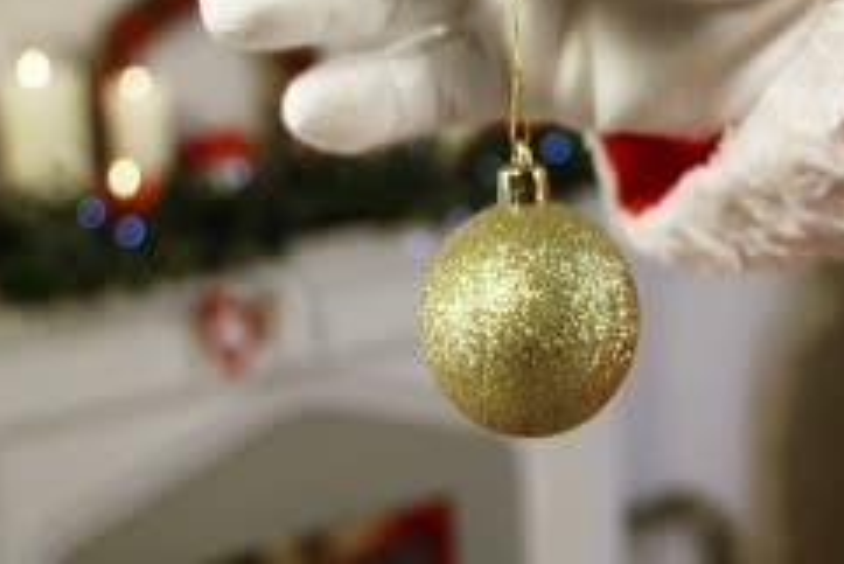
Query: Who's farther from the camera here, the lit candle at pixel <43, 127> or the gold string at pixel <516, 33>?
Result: The lit candle is deeper.
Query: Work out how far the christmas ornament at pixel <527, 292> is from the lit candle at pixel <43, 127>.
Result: Looks like 0.995 meters.
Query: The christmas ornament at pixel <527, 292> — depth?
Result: The depth is 0.510 meters.
